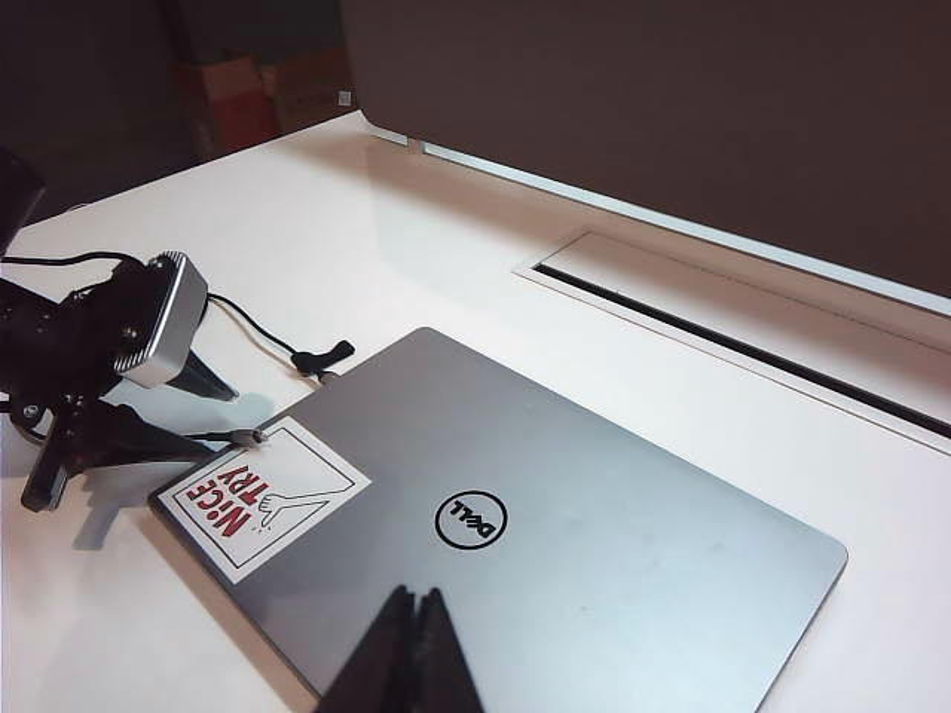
Operator: In terms of the image's left and right, which way does the red-lettered sticker go to reach the silver laptop?
1: left
2: right
Robot: 2
Operator: Does the red-lettered sticker come in narrower than 20 cm?
1: No
2: Yes
Robot: 2
